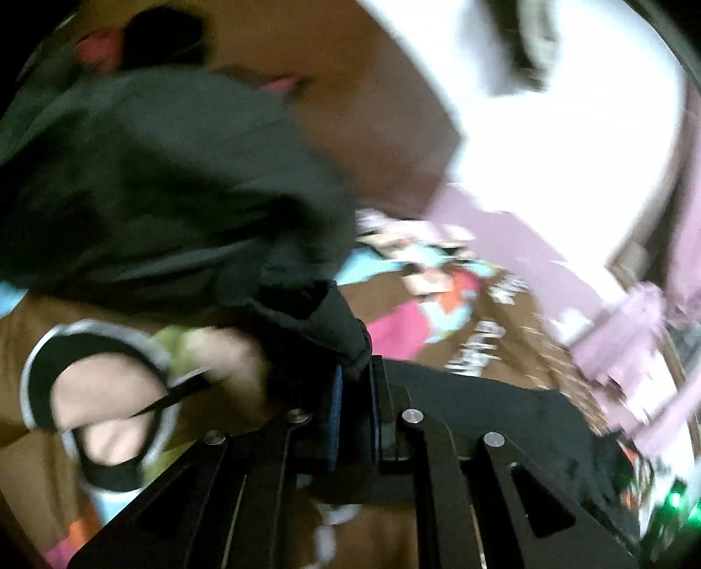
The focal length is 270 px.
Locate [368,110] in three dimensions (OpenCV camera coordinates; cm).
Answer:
(3.8, -45.1, 53.9)

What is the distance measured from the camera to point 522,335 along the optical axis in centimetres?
55.7

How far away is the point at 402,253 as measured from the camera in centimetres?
52.9

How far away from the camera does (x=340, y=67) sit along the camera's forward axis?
39.4 centimetres

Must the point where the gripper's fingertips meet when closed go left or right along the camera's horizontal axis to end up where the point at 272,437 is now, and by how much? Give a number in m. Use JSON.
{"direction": "left", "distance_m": 0.023}

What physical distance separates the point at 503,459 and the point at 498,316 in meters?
0.656

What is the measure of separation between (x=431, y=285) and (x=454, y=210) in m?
0.780

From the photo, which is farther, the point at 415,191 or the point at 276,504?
the point at 415,191

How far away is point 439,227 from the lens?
48.11 inches

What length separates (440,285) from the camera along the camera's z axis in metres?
0.595

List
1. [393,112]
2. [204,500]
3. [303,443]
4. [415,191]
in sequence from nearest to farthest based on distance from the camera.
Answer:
1. [204,500]
2. [303,443]
3. [393,112]
4. [415,191]

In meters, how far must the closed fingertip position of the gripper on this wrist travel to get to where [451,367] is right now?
0.285

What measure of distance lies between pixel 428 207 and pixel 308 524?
4.284 ft

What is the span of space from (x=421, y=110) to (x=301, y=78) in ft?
1.509

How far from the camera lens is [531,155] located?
0.886 metres

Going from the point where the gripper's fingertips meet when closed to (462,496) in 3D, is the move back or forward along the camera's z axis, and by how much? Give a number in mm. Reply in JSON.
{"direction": "back", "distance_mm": 85}

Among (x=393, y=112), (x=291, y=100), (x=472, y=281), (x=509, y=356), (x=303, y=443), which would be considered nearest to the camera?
(x=303, y=443)

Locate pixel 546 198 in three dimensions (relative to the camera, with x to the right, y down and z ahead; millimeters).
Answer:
(851, -429, 897)

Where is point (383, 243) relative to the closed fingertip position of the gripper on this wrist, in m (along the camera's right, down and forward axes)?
(0.062, -0.141, 0.400)

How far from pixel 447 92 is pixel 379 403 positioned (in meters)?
1.080

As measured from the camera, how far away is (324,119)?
1.583 feet

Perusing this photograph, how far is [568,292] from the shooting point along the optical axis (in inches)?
35.77

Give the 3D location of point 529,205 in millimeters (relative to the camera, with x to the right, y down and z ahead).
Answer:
(776, -402, 953)

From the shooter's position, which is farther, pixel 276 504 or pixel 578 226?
pixel 578 226

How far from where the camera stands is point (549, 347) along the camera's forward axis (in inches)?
28.00

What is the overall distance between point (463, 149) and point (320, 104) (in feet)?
2.950

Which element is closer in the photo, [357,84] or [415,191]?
[357,84]
